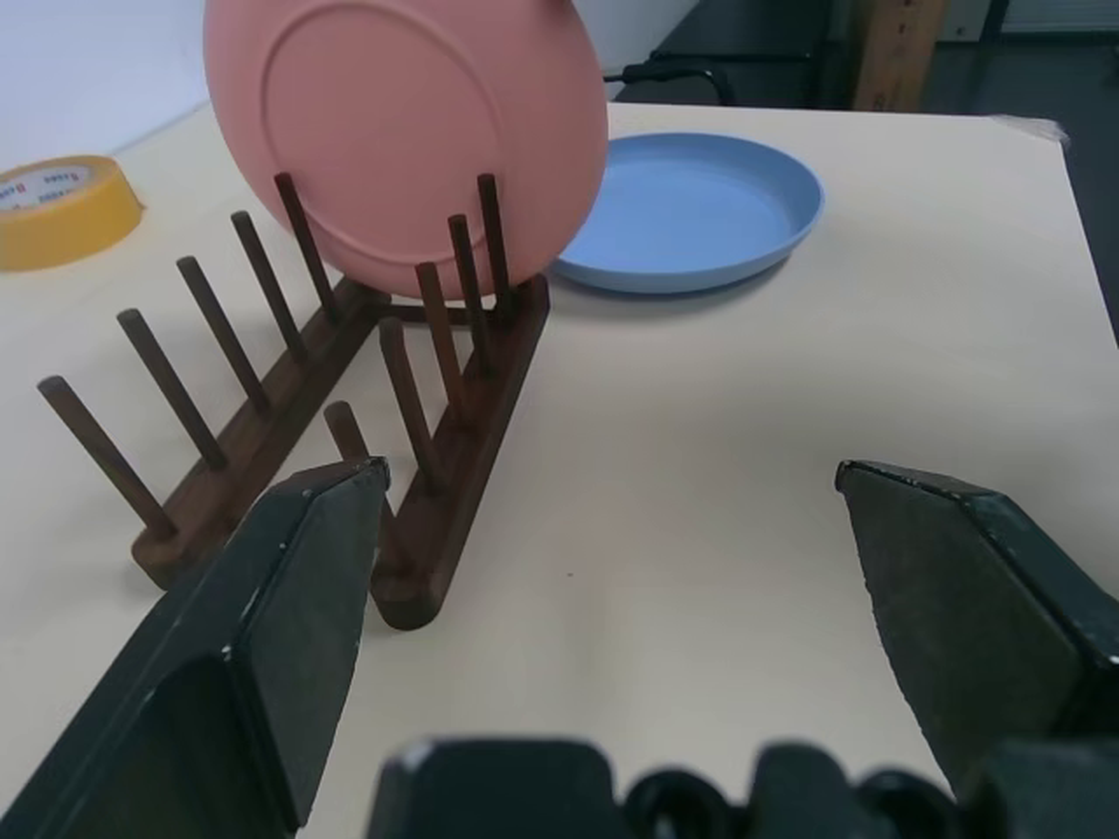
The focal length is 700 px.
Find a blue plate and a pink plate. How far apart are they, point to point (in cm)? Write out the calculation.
Blue plate: at (696, 210), depth ≈ 43.4 cm
Pink plate: at (387, 104), depth ≈ 27.5 cm
Difference across the image ≈ 15.5 cm
Depth difference = 43.4 − 27.5 = 15.9 cm
Total distance = √(difference across the image² + depth difference²) = √(15.5² + 15.9²) = 22.2 cm
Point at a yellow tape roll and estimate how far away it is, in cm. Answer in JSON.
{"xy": [67, 208], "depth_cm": 46.4}
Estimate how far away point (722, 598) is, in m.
0.237
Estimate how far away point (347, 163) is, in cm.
29.6
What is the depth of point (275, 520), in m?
0.075
